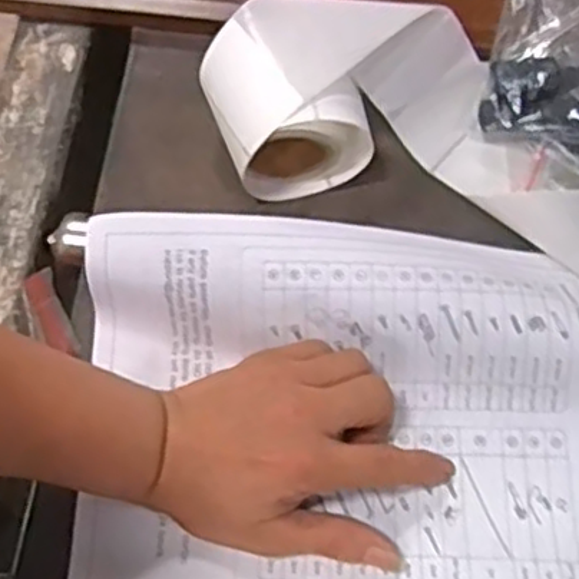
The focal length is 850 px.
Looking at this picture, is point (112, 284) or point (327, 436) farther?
point (112, 284)

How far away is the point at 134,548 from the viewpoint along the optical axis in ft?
1.335

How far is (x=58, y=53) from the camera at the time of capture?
20.40 inches

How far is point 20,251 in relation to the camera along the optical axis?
0.465m

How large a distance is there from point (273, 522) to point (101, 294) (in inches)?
5.77

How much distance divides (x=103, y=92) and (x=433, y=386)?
260 millimetres

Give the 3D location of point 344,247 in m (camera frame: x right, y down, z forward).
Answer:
(0.028, -0.021, 0.435)

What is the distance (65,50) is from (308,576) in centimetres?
33.8

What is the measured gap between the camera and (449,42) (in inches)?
18.12

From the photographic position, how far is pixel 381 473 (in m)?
0.399

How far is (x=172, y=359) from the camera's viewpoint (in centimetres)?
44.5

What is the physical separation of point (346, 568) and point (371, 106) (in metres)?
0.242

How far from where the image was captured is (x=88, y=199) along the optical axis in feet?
1.581

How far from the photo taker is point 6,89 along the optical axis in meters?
0.507

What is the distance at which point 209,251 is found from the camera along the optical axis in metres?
0.431

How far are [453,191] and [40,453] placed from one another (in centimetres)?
26.6

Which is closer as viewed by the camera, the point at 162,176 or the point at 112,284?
the point at 112,284

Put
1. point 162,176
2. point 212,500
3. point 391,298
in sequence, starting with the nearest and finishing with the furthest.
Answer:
point 212,500
point 391,298
point 162,176

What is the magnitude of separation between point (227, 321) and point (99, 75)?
186mm

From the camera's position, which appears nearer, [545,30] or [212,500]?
[212,500]

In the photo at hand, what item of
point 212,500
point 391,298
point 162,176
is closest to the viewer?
point 212,500

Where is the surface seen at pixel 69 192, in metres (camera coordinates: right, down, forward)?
(-0.126, -0.056, 0.486)

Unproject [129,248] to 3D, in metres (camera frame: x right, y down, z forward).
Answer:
(-0.082, -0.021, 0.433)
